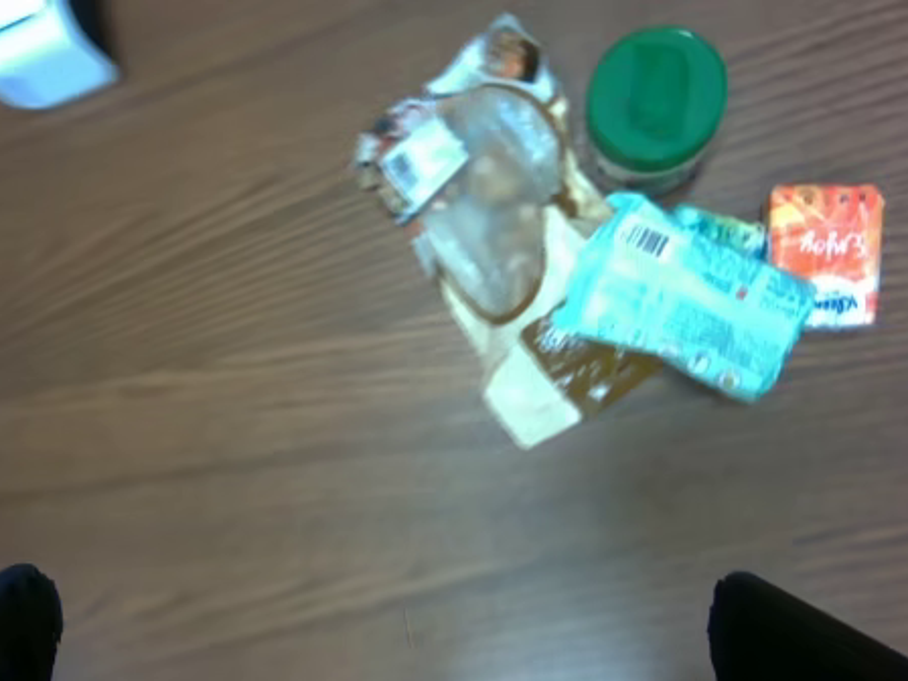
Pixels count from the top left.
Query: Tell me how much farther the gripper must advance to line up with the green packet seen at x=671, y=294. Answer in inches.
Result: 10.0
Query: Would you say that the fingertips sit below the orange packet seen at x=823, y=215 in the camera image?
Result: yes
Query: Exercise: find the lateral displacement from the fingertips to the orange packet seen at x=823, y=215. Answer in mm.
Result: right: 225
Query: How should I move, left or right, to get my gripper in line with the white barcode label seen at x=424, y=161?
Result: right
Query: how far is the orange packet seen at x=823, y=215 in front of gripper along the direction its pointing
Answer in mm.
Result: 278
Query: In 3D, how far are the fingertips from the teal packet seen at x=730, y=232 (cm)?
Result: 33.9
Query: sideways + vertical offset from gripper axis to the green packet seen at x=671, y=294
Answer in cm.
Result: right: 14.0 and down: 3.8
